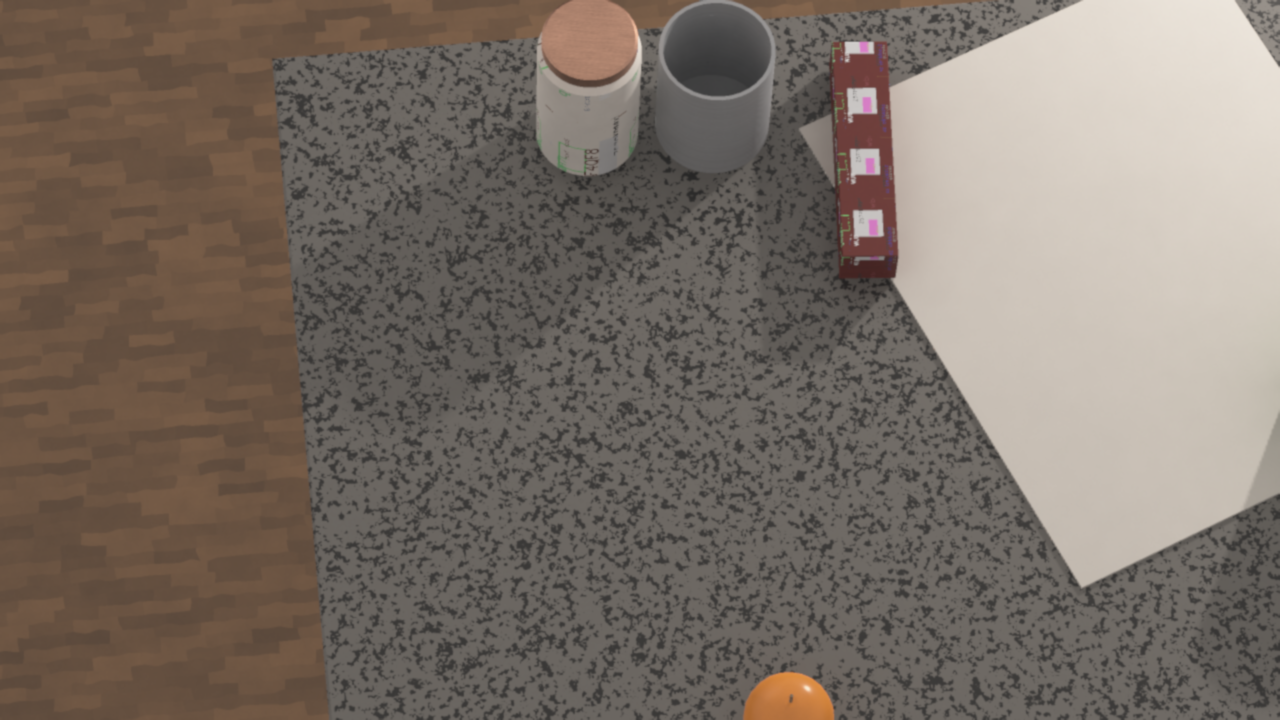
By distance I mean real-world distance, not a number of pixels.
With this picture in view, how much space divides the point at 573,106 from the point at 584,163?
0.08 m

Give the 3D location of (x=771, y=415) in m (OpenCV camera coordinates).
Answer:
(0.097, 0.041, 3.790)

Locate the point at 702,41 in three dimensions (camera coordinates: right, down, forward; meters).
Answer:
(0.047, -0.241, 3.870)

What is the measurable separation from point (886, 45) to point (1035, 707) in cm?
53.9

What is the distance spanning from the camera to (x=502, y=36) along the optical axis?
16.034ft

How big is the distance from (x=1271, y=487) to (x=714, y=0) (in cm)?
54.9

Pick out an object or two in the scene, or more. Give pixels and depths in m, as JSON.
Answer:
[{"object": "jar", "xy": [588, 87], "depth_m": 3.759}, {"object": "mug", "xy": [714, 85], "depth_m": 3.912}]

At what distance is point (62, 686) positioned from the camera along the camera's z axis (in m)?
4.57

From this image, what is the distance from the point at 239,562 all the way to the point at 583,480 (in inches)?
36.63

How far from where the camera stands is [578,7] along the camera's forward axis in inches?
148.62

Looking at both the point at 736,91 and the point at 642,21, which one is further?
the point at 642,21

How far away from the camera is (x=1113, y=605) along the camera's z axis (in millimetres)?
3726

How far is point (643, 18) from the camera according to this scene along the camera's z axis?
16.075ft

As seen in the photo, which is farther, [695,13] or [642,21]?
[642,21]

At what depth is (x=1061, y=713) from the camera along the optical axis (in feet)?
12.09

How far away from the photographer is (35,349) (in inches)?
185.95

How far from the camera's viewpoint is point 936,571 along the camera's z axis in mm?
3735
